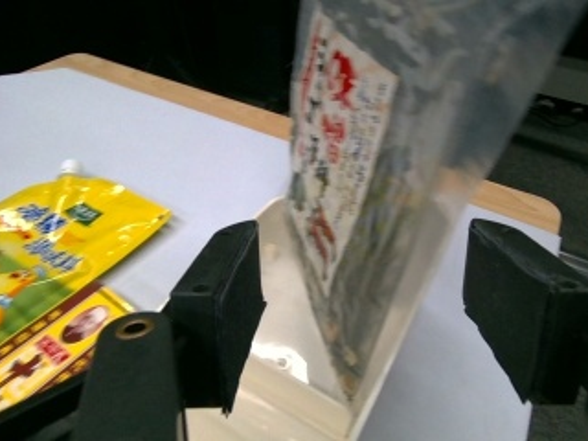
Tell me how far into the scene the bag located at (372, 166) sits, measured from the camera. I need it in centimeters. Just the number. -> 15.9
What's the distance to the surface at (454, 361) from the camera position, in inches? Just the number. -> 10.9
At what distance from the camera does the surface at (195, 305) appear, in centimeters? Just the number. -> 7.0
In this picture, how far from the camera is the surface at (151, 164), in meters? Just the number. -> 0.457
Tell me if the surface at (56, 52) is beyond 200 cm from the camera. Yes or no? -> No.
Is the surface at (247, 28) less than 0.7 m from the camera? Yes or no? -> No.
